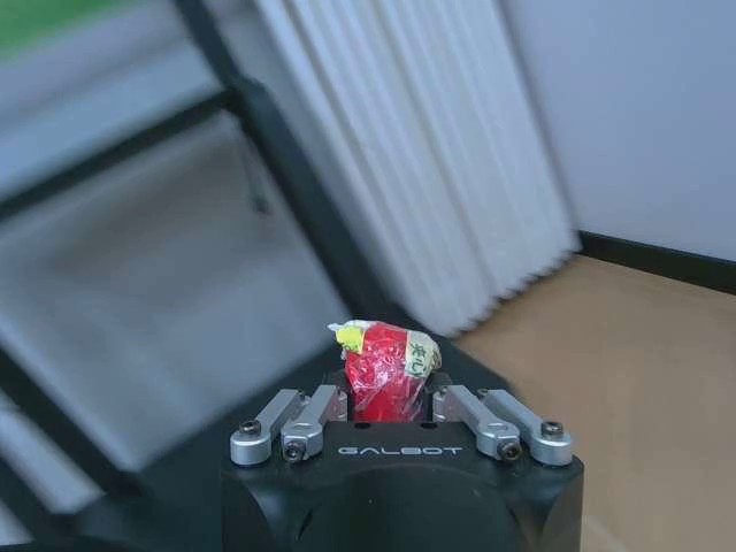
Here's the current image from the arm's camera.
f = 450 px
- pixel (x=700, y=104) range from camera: 0.64 m.
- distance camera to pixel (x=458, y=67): 0.80 m.
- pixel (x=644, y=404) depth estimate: 0.64 m.
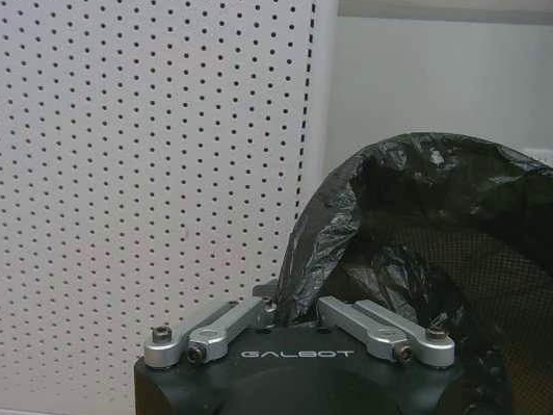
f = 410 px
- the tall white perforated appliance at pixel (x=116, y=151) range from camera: 0.43 m.
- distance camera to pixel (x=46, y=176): 0.44 m.
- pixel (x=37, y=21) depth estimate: 0.40 m.
